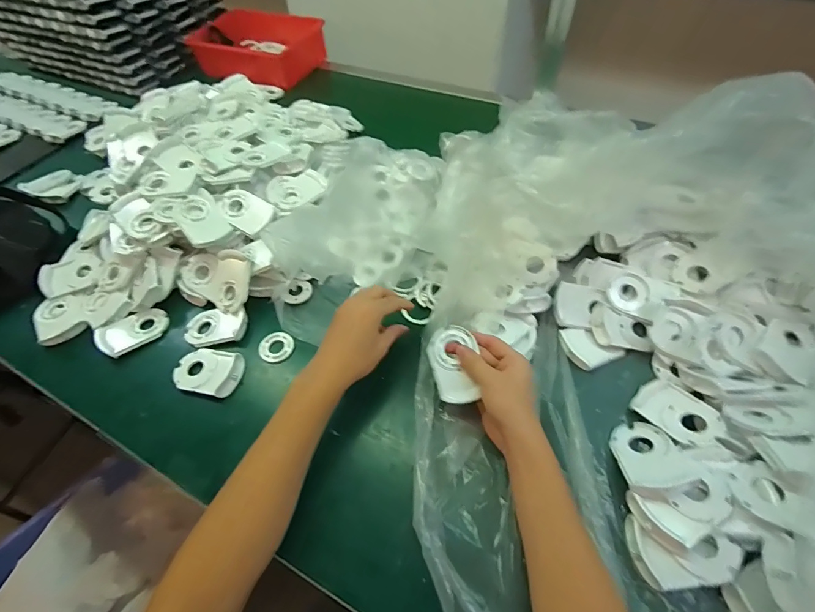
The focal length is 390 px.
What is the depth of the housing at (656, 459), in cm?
39.9
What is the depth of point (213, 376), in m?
0.487
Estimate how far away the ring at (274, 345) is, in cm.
51.8
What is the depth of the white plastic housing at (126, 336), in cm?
54.0
